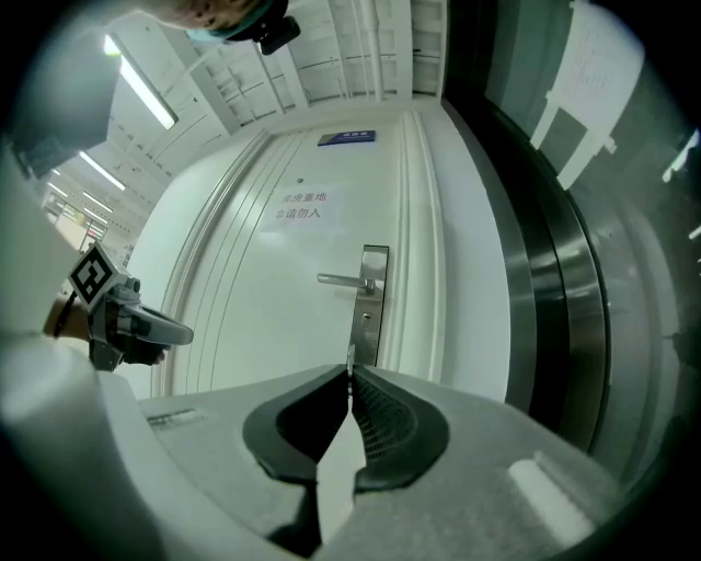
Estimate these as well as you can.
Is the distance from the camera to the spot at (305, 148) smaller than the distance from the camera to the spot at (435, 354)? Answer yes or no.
No
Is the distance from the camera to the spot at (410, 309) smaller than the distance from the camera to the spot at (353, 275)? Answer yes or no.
Yes
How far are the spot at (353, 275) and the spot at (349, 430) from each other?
39.0cm
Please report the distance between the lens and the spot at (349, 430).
31.0cm
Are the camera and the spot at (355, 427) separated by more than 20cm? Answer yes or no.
Yes
